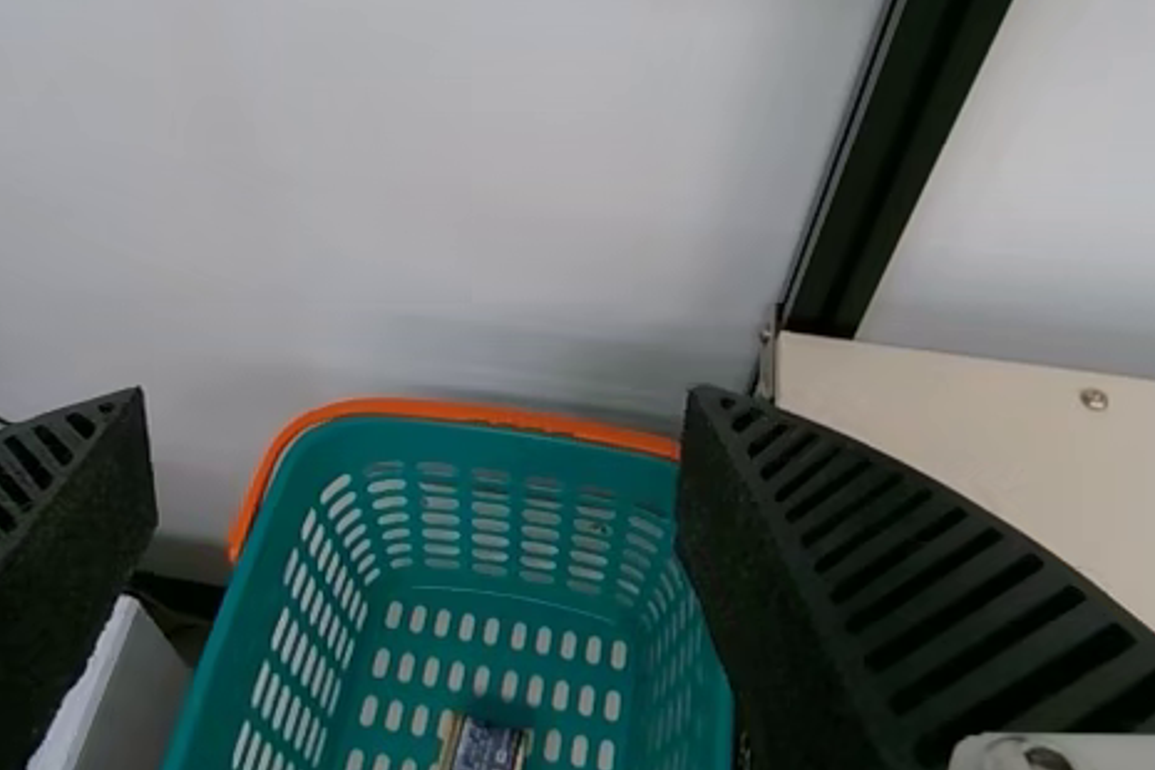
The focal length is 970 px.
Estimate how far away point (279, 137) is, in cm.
59.6
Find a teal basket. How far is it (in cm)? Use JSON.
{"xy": [435, 570], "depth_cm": 71.5}
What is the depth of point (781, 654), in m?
0.098
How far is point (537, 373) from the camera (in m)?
0.741
